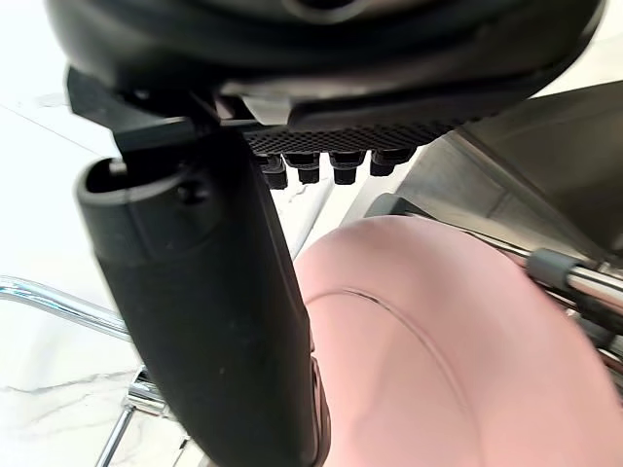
I want the one farther from the camera, the spot at pixel x=316, y=151 or the spot at pixel x=256, y=98.
1) the spot at pixel x=316, y=151 2) the spot at pixel x=256, y=98
-> 1)
Which is the more distant of the spot at pixel x=250, y=239 and the spot at pixel x=569, y=93?
1) the spot at pixel x=250, y=239 2) the spot at pixel x=569, y=93
-> 2)
Along the viewing direction, how far away is the spot at pixel x=381, y=352?
1) 12.4 centimeters 2) 8.2 centimeters 3) 5.4 centimeters 4) 18.8 centimeters
-> 1)
Need the farther of the spot at pixel x=424, y=270 and the spot at pixel x=40, y=266 from the camera.
1) the spot at pixel x=40, y=266 2) the spot at pixel x=424, y=270
-> 1)
